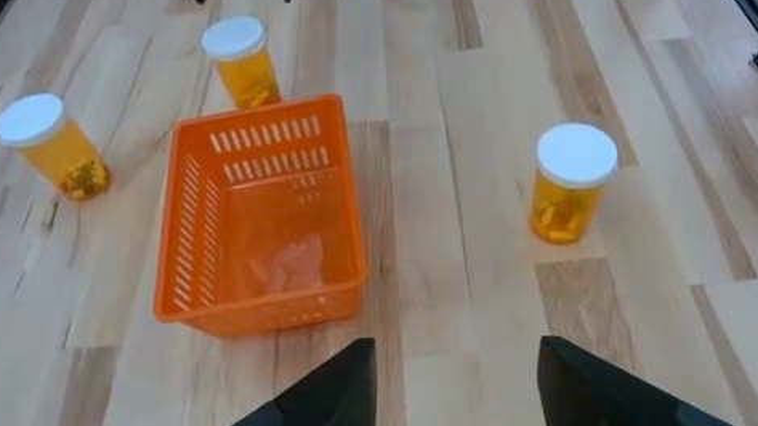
How broad is the pill bottle at pixel (577, 152)? Use a full sentence.
From the image, the width of the pill bottle at pixel (577, 152) is estimated at 3.8 centimeters.
I'm curious how long the pill bottle at pixel (577, 152) is. Use a full sentence.
The span of the pill bottle at pixel (577, 152) along its longest direction is 7.4 centimeters.
Estimate the distance that separates the pill bottle at pixel (577, 152) and the cap at pixel (236, 36). Use a full sentence.
As the crow flies, the pill bottle at pixel (577, 152) to the cap at pixel (236, 36) is 25.8 centimeters.
Please report the distance between the lens and the cap at pixel (236, 36). Use a full sentence.
The camera sees the cap at pixel (236, 36) at a depth of 37.4 centimeters.
